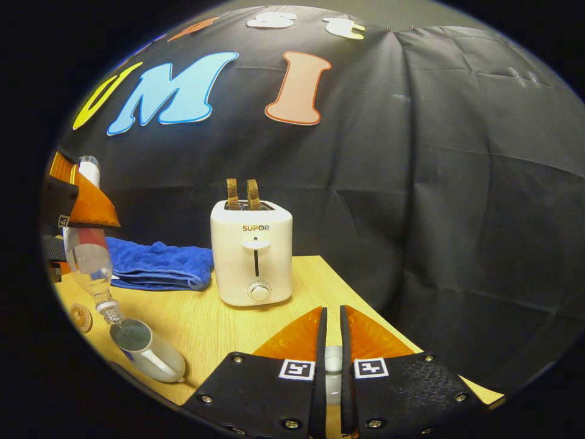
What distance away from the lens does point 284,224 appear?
0.279 metres

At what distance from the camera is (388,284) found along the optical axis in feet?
1.562

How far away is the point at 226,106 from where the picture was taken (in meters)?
0.390

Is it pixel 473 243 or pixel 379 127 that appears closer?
pixel 473 243

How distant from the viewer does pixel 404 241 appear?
43.1cm

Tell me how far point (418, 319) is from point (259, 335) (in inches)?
14.76

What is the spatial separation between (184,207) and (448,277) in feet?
2.045

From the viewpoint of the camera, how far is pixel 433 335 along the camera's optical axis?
29.1 cm

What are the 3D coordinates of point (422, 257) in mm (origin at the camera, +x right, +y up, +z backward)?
(286, -98, -360)

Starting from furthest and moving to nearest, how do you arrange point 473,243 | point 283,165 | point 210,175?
point 283,165 > point 210,175 > point 473,243

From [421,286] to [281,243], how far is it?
0.340 m

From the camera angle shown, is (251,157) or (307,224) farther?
(307,224)

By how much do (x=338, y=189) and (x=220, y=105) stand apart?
41.1 cm

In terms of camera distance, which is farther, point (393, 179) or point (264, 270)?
point (393, 179)

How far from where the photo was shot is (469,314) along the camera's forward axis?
23.4 centimetres

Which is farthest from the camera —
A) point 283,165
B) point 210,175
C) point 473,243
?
point 283,165

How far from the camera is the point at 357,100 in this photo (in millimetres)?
476

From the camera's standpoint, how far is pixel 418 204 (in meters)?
0.380

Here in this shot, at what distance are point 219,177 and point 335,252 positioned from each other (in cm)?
38.8

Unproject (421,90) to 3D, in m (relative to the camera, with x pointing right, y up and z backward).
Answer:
(0.334, 0.425, -0.345)

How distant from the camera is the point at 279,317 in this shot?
264mm

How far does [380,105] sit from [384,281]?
0.595 metres

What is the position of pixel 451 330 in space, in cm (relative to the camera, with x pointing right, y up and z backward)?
(33.4, -28.4, -25.8)
